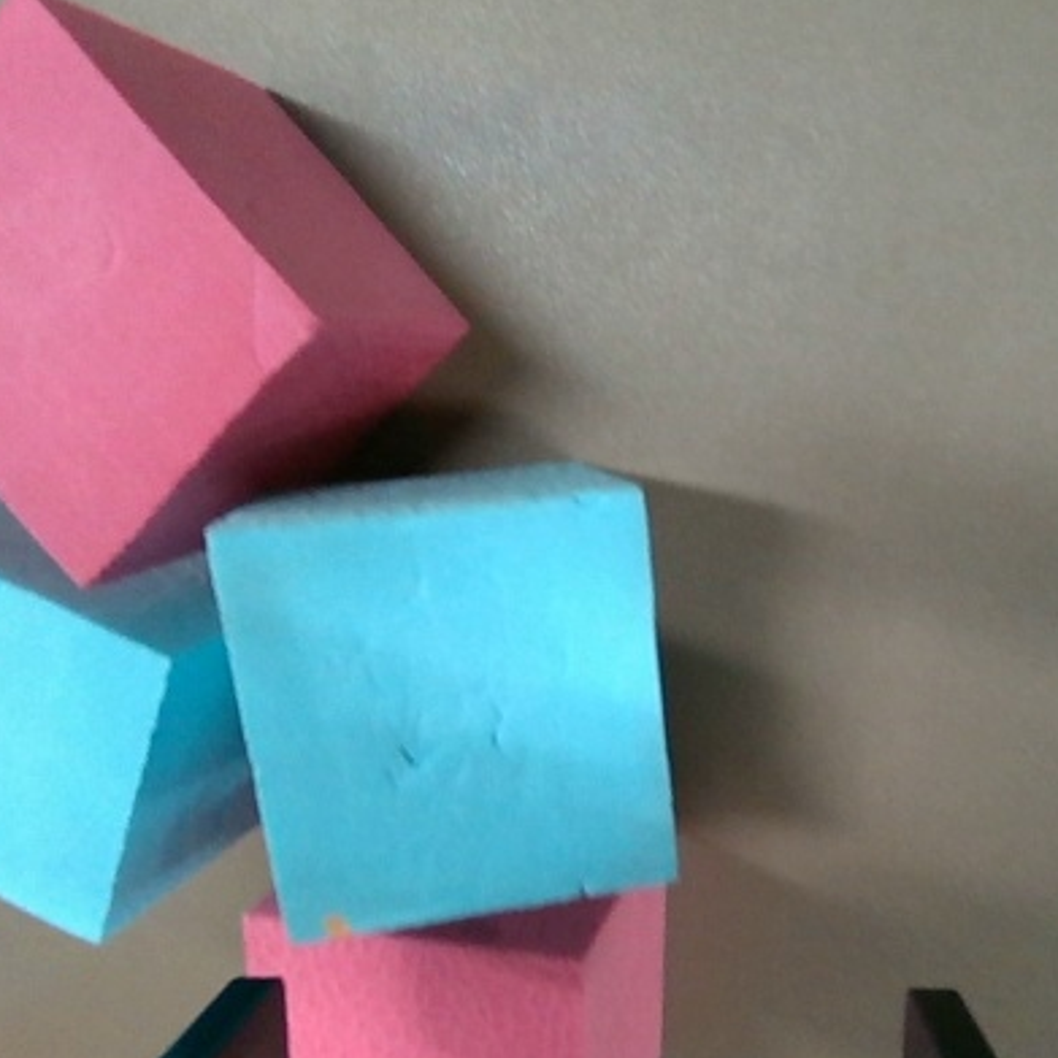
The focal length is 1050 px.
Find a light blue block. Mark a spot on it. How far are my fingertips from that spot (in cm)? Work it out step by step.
Where the fingertips would meet: at (597, 1041), depth: about 16.4 cm
Light blue block: at (442, 639), depth: about 14.6 cm
Forward = object depth - fingertip depth = 14.6 - 16.4 = -1.8 cm
Right of the fingertips: about -2.0 cm
Down from the fingertips: about -6.3 cm
Distance = sqrt(forward^2 + right^2 + down^2) = sqrt((-1.8)^2 + (-2.0)^2 + (-6.3)^2) = 6.9 cm
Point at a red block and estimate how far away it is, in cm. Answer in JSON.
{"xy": [123, 282], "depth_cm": 14.7}
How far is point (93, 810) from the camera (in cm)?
17.5
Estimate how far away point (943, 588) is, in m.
0.195
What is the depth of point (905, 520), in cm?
19.3
